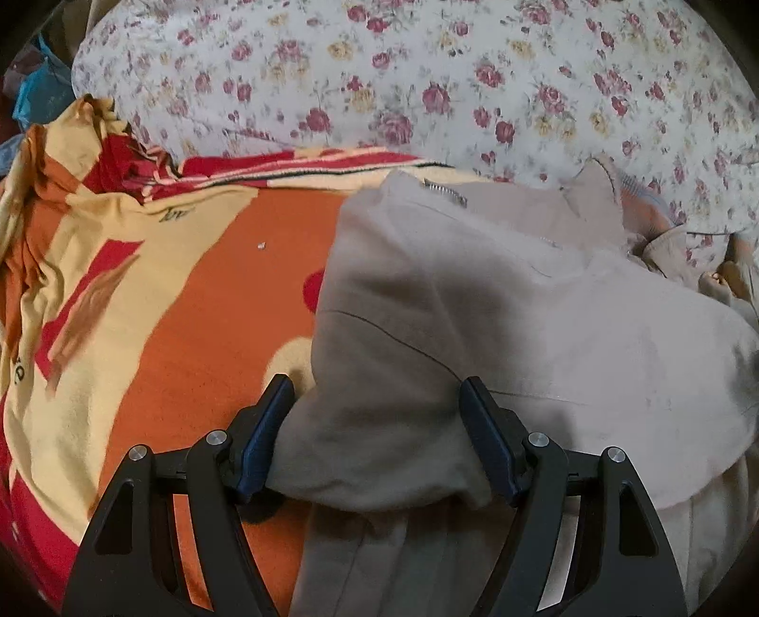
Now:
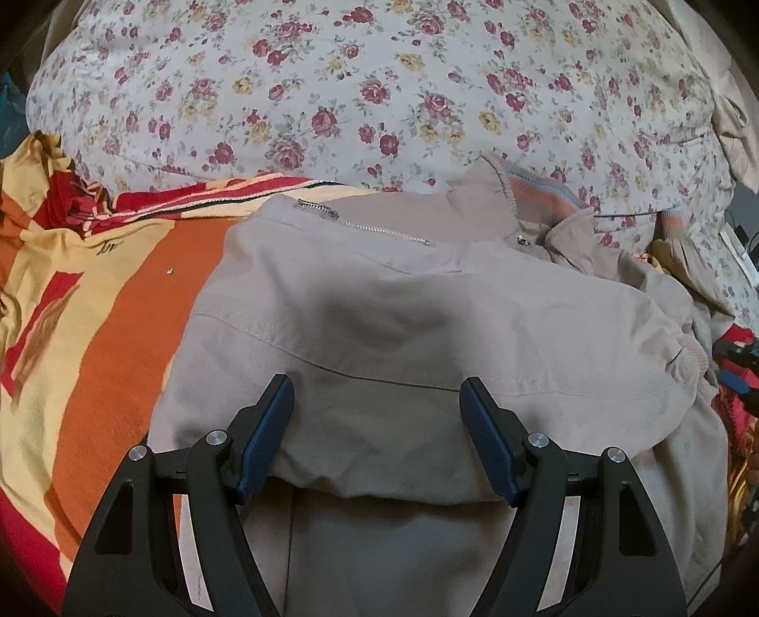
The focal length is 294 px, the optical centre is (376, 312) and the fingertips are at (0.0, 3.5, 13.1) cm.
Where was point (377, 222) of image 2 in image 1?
[500, 214]
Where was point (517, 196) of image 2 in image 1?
[624, 204]
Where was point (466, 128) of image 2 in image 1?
[578, 126]
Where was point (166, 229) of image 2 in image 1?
[248, 197]
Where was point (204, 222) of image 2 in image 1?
[296, 193]
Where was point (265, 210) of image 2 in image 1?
[393, 188]
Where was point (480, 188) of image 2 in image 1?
[594, 192]
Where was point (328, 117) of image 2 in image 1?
[440, 94]
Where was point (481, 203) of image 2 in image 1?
[595, 208]
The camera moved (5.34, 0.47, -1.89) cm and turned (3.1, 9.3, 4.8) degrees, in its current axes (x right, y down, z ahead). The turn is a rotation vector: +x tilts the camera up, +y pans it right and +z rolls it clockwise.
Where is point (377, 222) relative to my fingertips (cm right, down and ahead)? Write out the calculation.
In image 1: (500, 214)
Lens distortion: too large to triangulate
Estimated depth ≈ 21.3 cm
Right of the camera ≈ 0.1 cm
Down from the camera ≈ -6.7 cm
From the fingertips = (right, down, depth) - fingertips = (0.1, -6.7, 21.3) - (0.0, 3.5, 13.1) = (0.1, -10.2, 8.2) cm
Between the fingers? no
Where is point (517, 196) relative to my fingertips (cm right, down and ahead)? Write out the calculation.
In image 1: (624, 204)
Lens distortion: too large to triangulate
Estimated depth ≈ 25.3 cm
Right of the camera ≈ 14.2 cm
Down from the camera ≈ -11.6 cm
From the fingertips = (right, down, depth) - fingertips = (14.2, -11.6, 25.3) - (0.0, 3.5, 13.1) = (14.2, -15.1, 12.2) cm
Between the fingers? no
